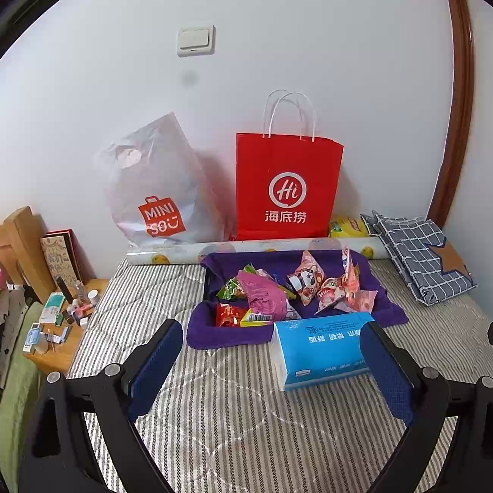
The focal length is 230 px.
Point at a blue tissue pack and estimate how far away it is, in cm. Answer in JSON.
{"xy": [310, 351], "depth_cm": 27.4}
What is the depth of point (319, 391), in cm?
28.3
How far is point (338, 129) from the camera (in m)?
0.527
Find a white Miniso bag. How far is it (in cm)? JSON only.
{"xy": [160, 199], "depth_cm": 42.8}
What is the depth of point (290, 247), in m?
0.520
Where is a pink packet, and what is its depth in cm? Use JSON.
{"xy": [266, 298], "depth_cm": 35.1}
